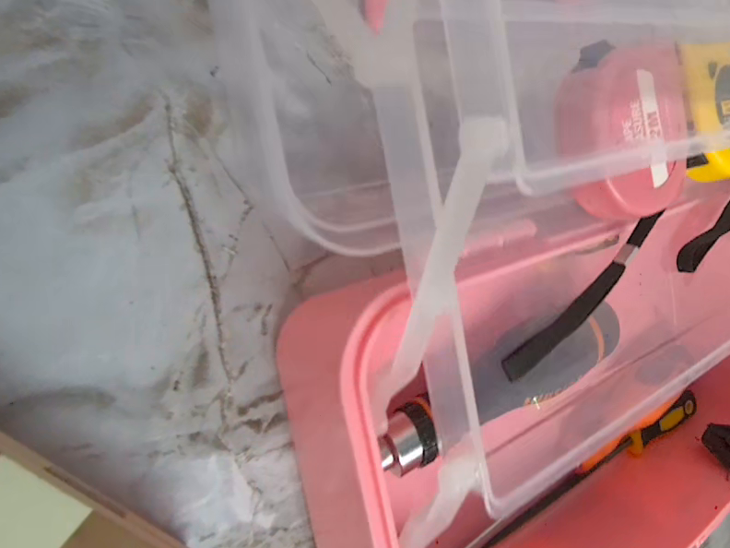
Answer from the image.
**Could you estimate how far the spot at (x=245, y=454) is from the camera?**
Roughly 24.4cm

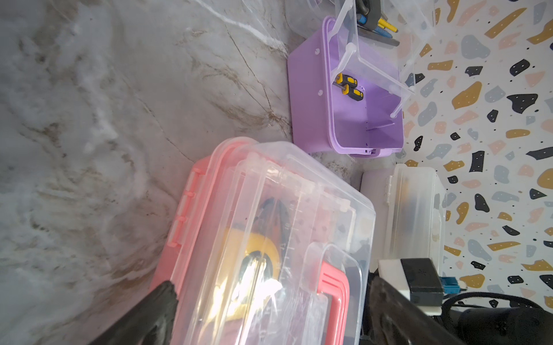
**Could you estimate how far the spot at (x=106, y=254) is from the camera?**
Roughly 15.3cm

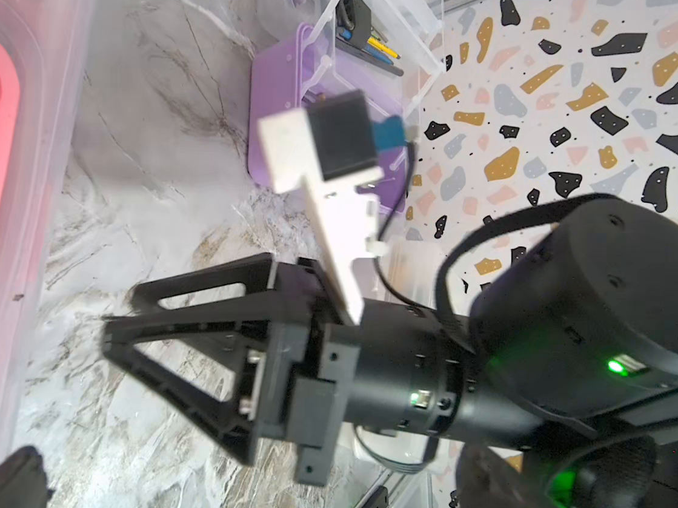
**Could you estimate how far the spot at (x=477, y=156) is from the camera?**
Roughly 78.5cm

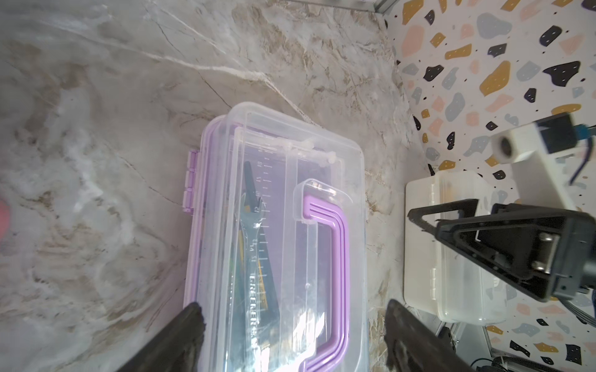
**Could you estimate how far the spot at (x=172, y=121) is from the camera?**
Roughly 23.0cm

